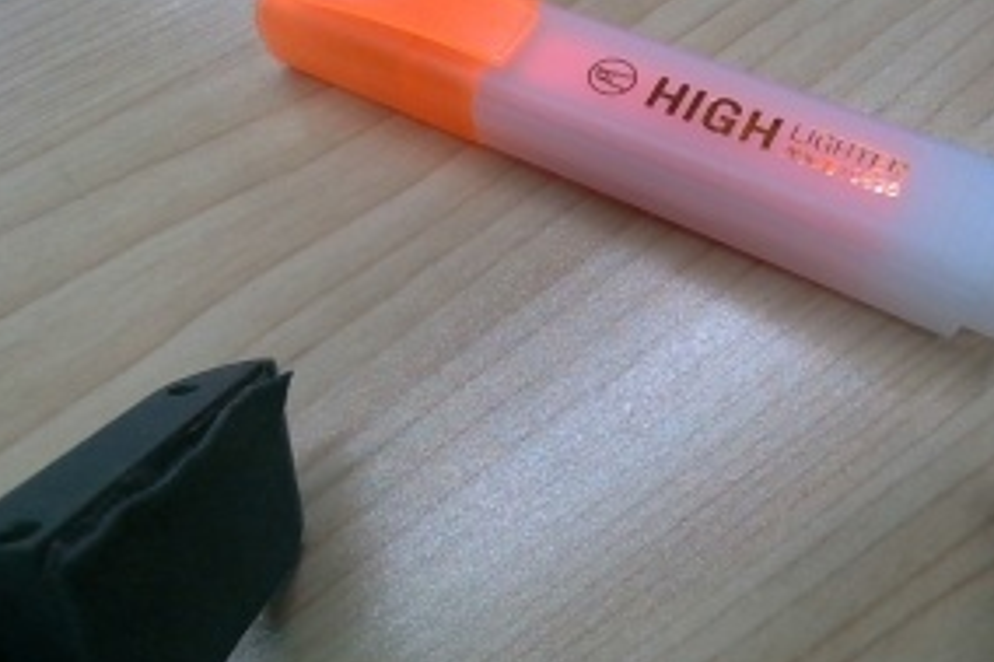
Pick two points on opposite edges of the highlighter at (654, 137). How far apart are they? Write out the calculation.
True size ≈ 2.3 cm
Edge pixels: (632, 201), (684, 53)
Apparent size = √((684 - 632)² + (201 - 53)²) = 157 px
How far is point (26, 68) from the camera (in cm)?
12.4
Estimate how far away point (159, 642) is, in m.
0.064
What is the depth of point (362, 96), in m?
0.122
